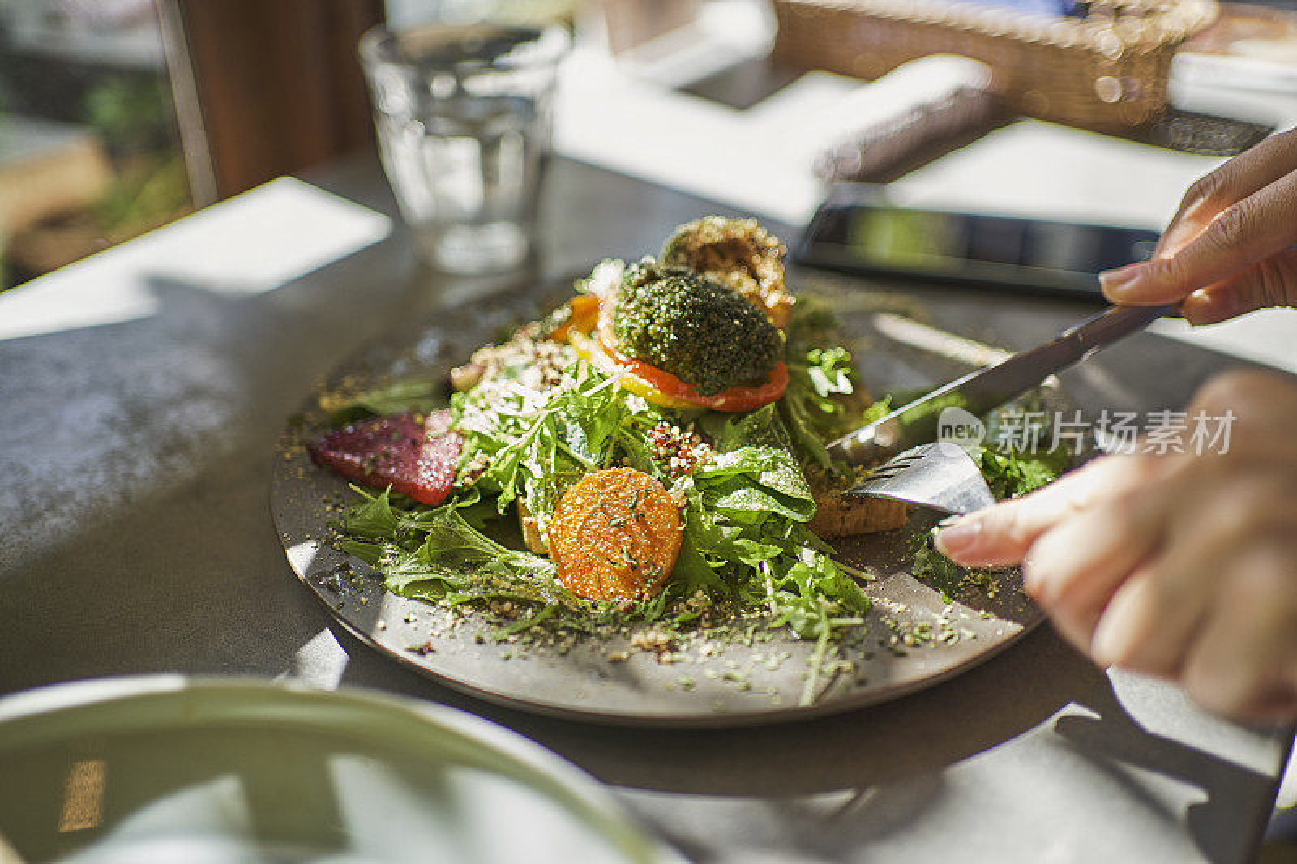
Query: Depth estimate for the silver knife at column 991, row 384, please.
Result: 0.511 meters.
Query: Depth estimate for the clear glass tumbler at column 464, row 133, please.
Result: 0.667 meters.
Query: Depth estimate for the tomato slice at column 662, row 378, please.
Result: 0.508 meters.
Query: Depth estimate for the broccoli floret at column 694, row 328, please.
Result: 0.501 meters.
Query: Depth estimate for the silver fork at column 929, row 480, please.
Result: 0.468 meters.
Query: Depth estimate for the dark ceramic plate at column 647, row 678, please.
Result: 0.423 meters.
